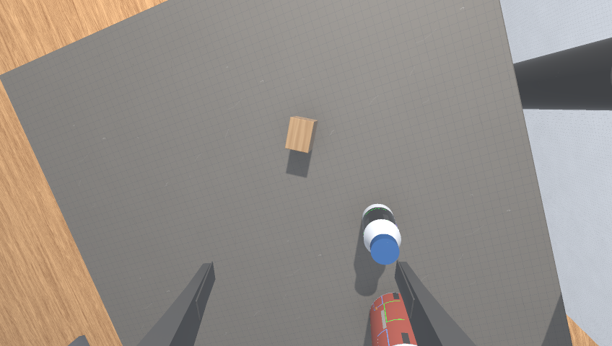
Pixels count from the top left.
Suppose you drive the end effector forward by 60 cm. Would you still come up short of the point at <407, 37>? True or false?

false

Find which of the can located at <390, 322> and the block located at <301, 134> is closer to the robot's fingertips.

the block

Tell me the gap between the fingertips and the bottle located at <381, 233>.

20.9 cm

So is the point at <407, 37> left of the fingers, or right of them?

right

